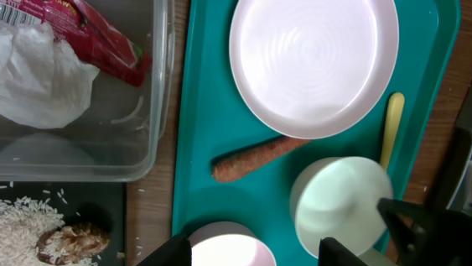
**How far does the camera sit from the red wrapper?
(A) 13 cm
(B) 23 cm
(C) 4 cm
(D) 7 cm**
B

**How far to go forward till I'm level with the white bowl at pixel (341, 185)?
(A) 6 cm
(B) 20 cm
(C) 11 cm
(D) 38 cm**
B

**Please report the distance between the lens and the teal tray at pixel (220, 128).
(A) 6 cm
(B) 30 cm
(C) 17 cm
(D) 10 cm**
B

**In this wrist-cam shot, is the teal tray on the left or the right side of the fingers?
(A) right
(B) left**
B

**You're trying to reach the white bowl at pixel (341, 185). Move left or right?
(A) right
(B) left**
A

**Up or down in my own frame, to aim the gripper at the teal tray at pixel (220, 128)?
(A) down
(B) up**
A

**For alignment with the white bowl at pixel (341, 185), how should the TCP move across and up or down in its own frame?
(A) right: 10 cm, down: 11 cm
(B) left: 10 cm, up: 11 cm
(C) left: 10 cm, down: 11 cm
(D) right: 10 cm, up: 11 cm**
A

